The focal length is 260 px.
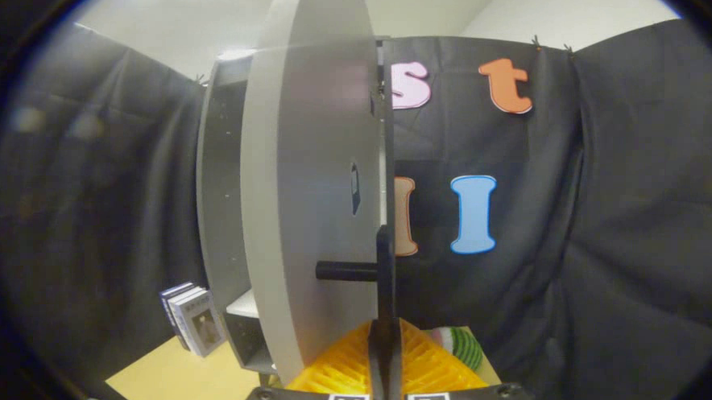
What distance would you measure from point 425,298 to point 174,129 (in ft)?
4.37

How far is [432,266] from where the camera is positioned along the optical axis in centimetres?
89.8

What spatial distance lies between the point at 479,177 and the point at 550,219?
329 millimetres

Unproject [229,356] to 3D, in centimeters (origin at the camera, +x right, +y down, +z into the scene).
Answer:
(-44.4, 57.3, 65.5)

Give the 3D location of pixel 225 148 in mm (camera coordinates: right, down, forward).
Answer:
(-285, -131, 514)

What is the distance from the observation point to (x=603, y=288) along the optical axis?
0.54 meters

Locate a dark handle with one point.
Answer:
[346, 271]

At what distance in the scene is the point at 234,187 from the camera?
568 mm

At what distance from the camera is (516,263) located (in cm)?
80.9

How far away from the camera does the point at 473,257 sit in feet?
2.82

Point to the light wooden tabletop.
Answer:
(180, 393)

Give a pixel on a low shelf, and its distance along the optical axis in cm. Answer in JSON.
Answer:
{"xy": [242, 308], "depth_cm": 48.5}

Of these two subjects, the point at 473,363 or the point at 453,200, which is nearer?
the point at 473,363

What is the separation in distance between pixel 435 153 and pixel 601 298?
0.86m

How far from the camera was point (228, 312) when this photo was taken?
48.1cm

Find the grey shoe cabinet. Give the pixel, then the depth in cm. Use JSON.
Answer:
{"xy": [220, 183], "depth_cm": 51.1}

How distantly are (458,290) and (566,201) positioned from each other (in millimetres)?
571

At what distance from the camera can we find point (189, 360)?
1.915 feet

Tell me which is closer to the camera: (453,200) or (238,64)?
(238,64)

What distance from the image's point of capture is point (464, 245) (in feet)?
2.83

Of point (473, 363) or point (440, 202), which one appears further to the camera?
point (440, 202)
